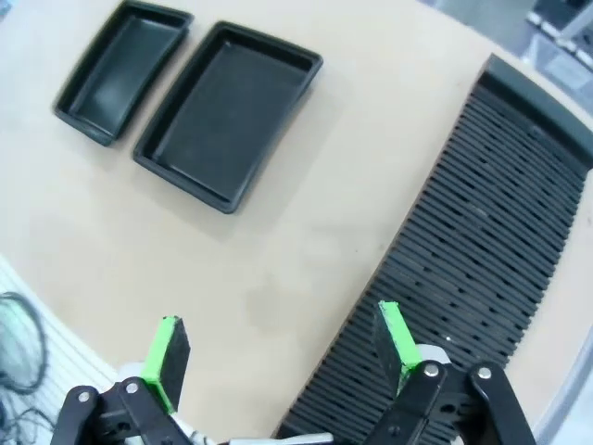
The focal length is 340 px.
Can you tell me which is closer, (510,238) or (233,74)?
(510,238)

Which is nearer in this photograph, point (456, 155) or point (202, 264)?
point (456, 155)

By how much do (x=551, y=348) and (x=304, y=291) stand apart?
0.306 meters

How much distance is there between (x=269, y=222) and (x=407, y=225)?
137 millimetres

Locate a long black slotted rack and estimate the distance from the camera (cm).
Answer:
(481, 240), 29.9 cm

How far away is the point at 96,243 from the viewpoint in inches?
14.12

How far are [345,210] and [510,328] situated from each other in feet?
0.709

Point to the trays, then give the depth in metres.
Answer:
(119, 69), 0.367 metres

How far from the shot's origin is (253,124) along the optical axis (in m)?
0.345

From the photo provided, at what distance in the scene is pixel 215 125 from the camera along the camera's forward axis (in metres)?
0.350

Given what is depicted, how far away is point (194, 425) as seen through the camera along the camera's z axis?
1.092 feet

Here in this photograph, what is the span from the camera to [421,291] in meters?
0.301

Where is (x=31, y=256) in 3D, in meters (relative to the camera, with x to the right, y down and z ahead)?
(-0.379, 0.038, 0.370)

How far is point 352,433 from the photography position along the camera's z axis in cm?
29.5

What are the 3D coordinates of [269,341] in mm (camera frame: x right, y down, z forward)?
(-30, 115, 332)

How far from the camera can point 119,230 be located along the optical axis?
14.03 inches

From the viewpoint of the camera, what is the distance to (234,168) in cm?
34.3

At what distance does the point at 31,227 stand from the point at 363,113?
0.467 metres

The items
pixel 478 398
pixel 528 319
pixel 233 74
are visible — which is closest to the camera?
pixel 478 398
